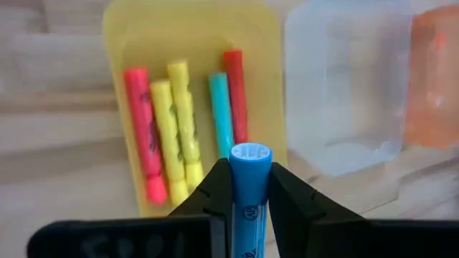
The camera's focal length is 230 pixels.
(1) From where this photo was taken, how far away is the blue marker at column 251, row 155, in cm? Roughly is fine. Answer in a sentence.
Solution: Relative to the camera, the blue marker at column 251, row 155 sits at a depth of 10 cm.
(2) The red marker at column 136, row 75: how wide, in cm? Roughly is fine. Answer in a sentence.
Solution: The real width of the red marker at column 136, row 75 is roughly 2 cm.
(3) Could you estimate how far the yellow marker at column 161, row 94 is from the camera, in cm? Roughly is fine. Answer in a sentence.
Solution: The estimated depth of the yellow marker at column 161, row 94 from the camera is 20 cm.
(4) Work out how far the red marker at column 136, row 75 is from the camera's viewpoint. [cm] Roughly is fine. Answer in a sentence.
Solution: Seen from the camera, the red marker at column 136, row 75 lies at a depth of 19 cm.
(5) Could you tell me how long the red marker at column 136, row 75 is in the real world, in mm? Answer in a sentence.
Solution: In the real world, the longest dimension of the red marker at column 136, row 75 is about 119 mm.
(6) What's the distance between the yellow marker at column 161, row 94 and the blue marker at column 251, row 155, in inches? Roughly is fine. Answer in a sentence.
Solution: The real-world distance between the yellow marker at column 161, row 94 and the blue marker at column 251, row 155 is approximately 5 in.
